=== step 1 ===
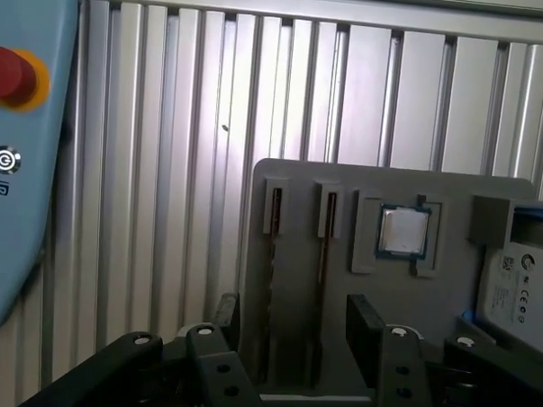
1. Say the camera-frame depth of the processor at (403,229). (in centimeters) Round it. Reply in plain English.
25 centimeters or so.
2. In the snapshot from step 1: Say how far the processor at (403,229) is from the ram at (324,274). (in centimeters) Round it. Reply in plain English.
About 6 centimeters.
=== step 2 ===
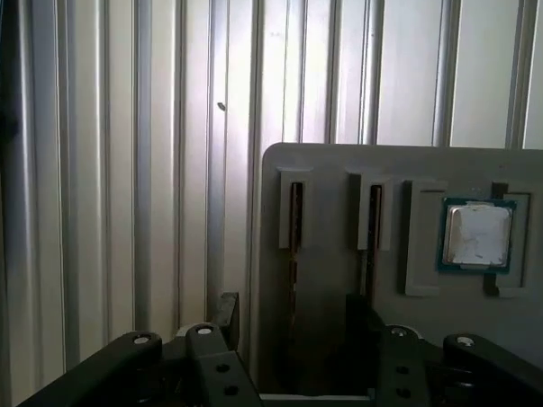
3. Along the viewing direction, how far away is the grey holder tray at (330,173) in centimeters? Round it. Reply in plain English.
It's roughly 18 centimeters from the lens.
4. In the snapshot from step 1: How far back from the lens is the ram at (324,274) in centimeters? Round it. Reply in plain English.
Around 26 centimeters.
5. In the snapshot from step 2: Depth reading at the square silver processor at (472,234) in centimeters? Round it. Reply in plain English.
17 centimeters.
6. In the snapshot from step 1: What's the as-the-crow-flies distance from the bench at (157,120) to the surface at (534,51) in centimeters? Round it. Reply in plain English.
Roughly 28 centimeters.
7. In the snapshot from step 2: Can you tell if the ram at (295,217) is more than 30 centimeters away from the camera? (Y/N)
N.
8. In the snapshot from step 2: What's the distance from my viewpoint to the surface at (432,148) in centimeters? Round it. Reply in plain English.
Around 18 centimeters.
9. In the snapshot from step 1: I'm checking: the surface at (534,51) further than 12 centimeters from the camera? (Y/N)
Y.
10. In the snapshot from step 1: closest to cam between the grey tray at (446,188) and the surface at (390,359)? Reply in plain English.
That's the surface at (390,359).
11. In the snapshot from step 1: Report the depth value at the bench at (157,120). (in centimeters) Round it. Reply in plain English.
Roughly 25 centimeters from the viewpoint.
